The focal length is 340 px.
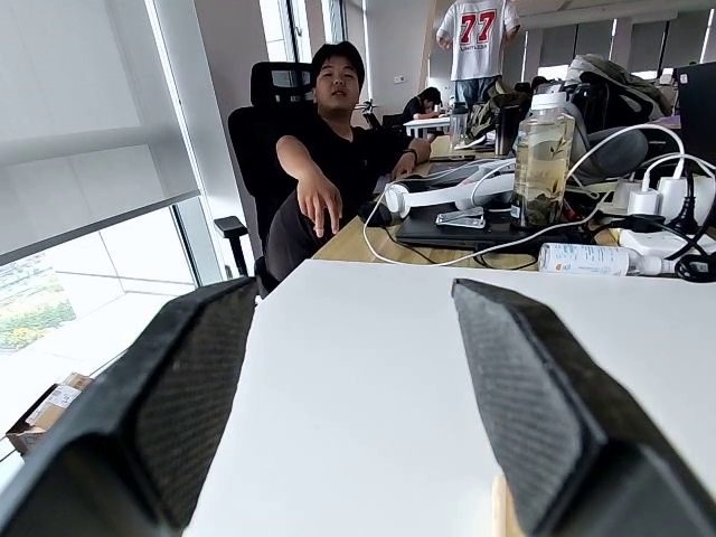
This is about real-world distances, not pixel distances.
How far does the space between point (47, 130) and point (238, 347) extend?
1.443 meters

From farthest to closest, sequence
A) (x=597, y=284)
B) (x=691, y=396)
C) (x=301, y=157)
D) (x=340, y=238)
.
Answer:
(x=301, y=157), (x=340, y=238), (x=597, y=284), (x=691, y=396)

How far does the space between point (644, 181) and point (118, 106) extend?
1.614m

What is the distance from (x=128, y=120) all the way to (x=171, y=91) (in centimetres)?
24.0

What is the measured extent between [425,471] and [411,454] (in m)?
0.015

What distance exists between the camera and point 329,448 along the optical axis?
9.82 inches

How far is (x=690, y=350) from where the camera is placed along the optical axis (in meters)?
0.293

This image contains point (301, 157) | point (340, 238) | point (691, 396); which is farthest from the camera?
point (301, 157)

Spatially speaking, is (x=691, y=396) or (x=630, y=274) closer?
(x=691, y=396)

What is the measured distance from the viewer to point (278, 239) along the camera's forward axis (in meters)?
1.042

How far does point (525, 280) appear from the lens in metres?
0.444

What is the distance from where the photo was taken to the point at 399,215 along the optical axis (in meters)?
0.699

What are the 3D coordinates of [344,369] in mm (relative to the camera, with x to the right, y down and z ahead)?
(-12, 88, 325)

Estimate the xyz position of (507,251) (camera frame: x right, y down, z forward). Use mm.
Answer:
(237, -42, 529)

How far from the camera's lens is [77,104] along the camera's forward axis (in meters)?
1.145

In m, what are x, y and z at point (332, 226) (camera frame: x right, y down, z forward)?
(-0.056, -0.124, 0.816)

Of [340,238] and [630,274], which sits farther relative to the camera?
[340,238]

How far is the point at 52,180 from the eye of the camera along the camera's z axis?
1085 millimetres

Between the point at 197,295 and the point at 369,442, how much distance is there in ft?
0.709

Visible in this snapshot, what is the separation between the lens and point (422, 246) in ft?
1.955

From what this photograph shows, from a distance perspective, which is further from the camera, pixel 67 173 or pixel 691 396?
pixel 67 173

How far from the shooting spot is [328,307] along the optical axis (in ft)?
1.439

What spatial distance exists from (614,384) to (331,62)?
1382 millimetres
